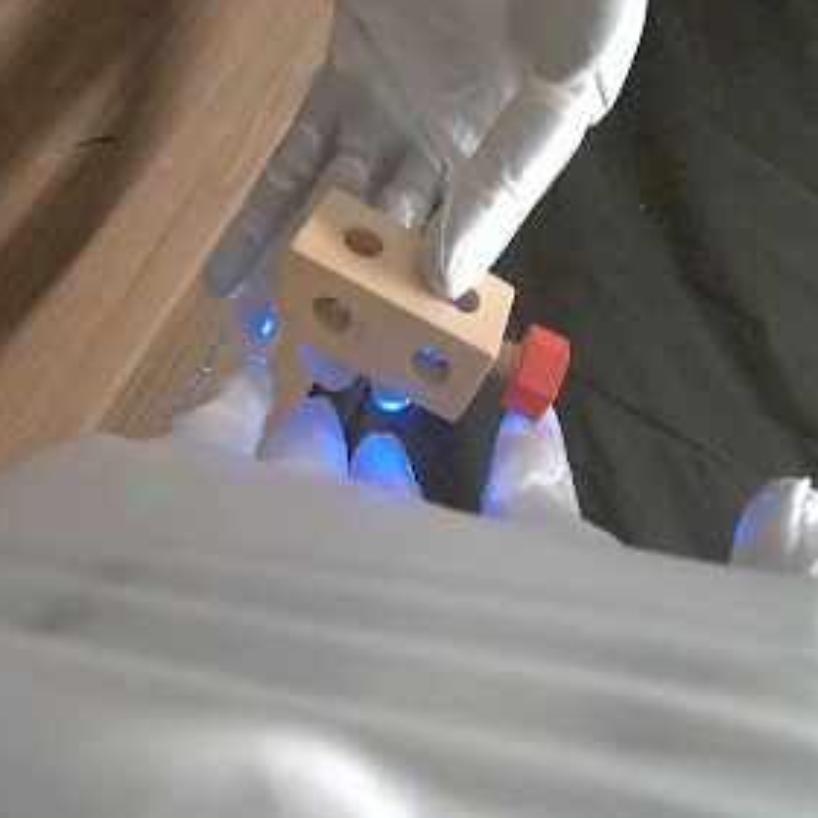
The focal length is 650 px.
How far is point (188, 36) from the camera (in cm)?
28.2
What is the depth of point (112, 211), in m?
0.286
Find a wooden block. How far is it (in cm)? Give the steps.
Pixel: (357, 308)
Opposite edges: (287, 252), (494, 355)
Span in pixels = √((494 − 287)² + (355 − 252)²) = 231 px
Real span ≈ 6.3 cm
Distance = focal length × real span ÷ span in pixels = 650 × 6.3 ÷ 231 = 17.7 cm
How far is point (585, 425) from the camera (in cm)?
73.6
